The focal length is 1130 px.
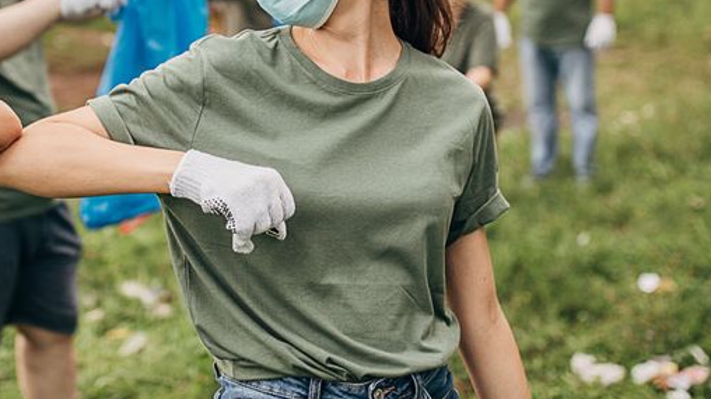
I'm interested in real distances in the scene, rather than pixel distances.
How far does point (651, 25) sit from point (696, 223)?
6.86m

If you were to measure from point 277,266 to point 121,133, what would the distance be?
14.1 inches

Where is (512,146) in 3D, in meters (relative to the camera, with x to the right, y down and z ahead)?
(1.12, -0.38, 8.20)

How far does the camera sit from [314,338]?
196 cm

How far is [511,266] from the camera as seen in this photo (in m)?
5.96

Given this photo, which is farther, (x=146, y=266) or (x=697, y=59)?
(x=697, y=59)

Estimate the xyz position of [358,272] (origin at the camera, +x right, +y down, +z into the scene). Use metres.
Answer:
(0.00, 0.13, 1.99)

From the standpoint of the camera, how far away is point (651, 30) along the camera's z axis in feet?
41.5

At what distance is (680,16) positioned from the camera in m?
13.1

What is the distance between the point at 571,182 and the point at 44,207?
4.45 metres

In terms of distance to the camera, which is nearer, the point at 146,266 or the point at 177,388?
the point at 177,388

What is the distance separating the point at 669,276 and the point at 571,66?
214cm

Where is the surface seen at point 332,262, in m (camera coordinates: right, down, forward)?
(-0.04, 0.11, 1.98)

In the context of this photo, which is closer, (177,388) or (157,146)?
(157,146)

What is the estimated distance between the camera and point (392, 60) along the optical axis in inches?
84.5

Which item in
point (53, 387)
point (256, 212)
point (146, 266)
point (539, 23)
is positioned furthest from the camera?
point (539, 23)

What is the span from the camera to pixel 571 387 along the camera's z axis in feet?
15.7

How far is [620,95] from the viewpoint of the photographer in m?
9.85

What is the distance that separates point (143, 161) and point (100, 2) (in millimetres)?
1621

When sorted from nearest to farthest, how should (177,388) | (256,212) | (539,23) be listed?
1. (256,212)
2. (177,388)
3. (539,23)

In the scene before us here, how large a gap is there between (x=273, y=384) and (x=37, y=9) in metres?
1.73

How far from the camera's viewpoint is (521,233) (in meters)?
6.53

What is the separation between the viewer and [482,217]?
2.18 metres
